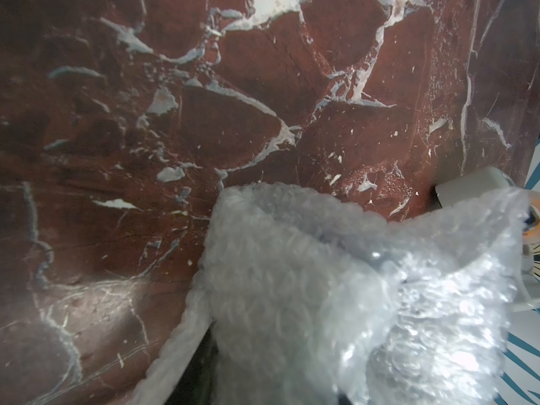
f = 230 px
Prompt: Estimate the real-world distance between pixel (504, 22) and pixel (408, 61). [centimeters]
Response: 18.6 centimeters

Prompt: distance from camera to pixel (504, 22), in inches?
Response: 10.8 inches

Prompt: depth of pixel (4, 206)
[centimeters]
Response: 8.1 centimeters

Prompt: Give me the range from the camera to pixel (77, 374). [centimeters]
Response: 10.5 centimeters

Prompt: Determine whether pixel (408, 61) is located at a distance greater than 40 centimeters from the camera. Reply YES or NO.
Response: NO

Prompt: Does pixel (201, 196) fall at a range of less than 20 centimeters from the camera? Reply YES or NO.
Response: YES

